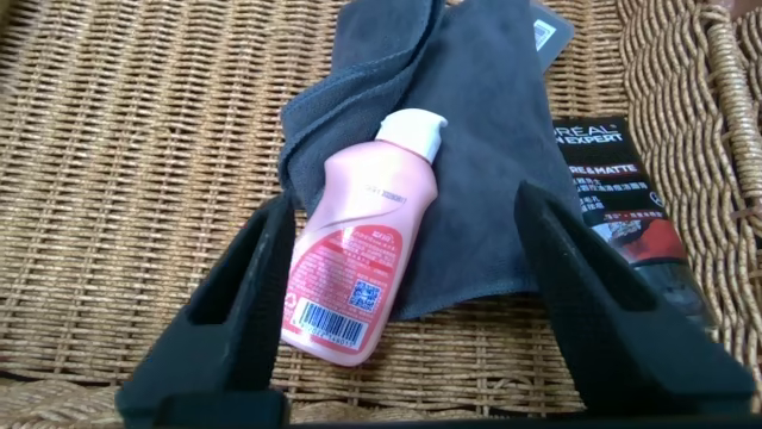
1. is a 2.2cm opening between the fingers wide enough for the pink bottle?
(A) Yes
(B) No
B
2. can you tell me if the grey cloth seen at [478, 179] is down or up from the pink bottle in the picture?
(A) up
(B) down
A
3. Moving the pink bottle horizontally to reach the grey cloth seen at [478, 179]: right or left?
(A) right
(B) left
A
